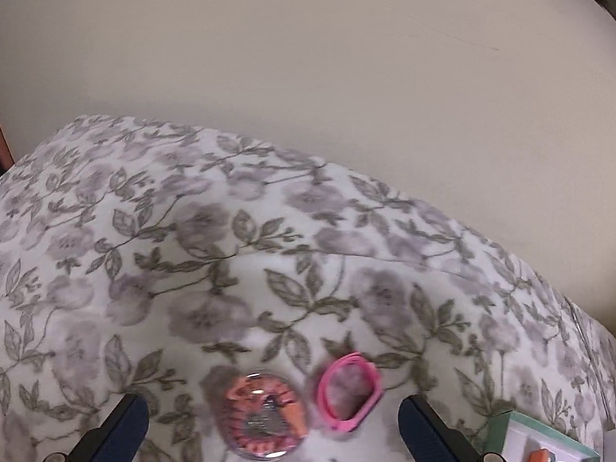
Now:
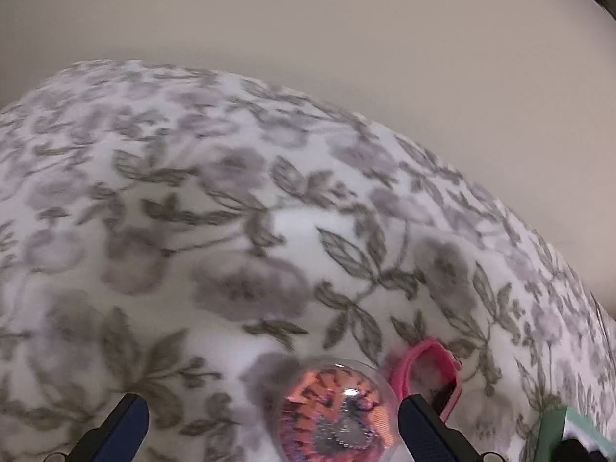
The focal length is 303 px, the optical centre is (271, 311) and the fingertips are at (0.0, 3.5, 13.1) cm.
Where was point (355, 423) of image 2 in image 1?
[275, 416]
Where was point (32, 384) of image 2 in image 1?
[55, 388]
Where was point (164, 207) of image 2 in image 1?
[150, 259]
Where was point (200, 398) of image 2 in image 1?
[171, 397]
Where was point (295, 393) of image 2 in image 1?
[231, 392]
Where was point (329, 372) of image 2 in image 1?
[256, 378]
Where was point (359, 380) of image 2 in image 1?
[278, 384]
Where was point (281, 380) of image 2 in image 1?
[226, 385]
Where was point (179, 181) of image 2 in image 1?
[161, 237]
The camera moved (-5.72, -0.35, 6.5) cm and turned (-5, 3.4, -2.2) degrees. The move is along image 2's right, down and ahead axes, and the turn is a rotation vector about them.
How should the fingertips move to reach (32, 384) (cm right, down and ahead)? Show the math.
In image 1: (55, 388)
Lens distortion: too large to triangulate
Estimated depth ~ 15.1 cm
Right of the camera ~ -16.0 cm
Down from the camera ~ 4.8 cm
From the fingertips = (right, down, depth) - fingertips = (-16.0, 4.8, 15.1) - (0.0, 3.5, 13.1) = (-16.0, 1.3, 2.0) cm
Would the fingertips close on that exact spot? no
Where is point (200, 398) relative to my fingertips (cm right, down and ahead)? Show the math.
In image 1: (171, 397)
Lens distortion: too large to triangulate
Estimated depth ~ 16.7 cm
Right of the camera ~ -4.1 cm
Down from the camera ~ 5.0 cm
From the fingertips = (right, down, depth) - fingertips = (-4.1, 5.0, 16.7) - (0.0, 3.5, 13.1) = (-4.1, 1.5, 3.6) cm
Would the fingertips close on that exact spot? no
